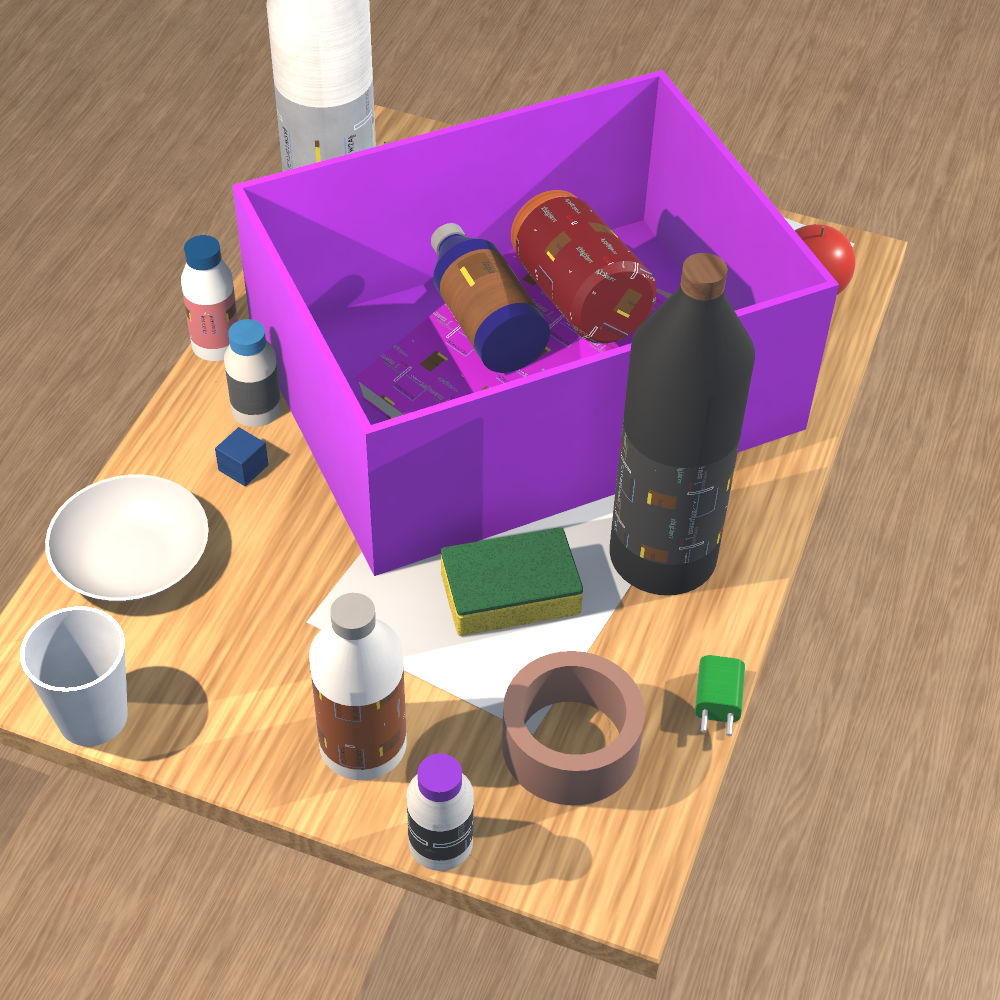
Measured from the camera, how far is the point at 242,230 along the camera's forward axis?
146.0 centimetres

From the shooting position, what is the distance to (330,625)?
1195 millimetres

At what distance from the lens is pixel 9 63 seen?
11.017ft

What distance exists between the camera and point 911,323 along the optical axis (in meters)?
2.948

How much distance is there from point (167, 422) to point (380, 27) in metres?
2.138

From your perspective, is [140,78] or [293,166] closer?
[293,166]

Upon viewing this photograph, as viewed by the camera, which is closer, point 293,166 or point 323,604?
point 323,604

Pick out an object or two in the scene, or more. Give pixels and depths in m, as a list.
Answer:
- jar (583, 266): 1.408 m
- cup (75, 662): 1.297 m

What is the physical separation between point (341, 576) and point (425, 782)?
27.2 cm

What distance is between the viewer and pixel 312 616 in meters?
1.372

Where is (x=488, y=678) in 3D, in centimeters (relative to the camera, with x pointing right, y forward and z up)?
(-0.9, 133.8, -13.7)

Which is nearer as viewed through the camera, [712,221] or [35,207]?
[712,221]

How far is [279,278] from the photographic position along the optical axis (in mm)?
1380

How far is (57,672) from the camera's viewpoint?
129.0cm

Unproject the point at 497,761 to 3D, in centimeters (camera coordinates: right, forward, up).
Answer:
(-0.2, 129.1, -19.3)

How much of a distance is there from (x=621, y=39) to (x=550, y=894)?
2.524 meters

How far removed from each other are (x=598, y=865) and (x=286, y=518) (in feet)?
1.305

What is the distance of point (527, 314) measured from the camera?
1.429 meters
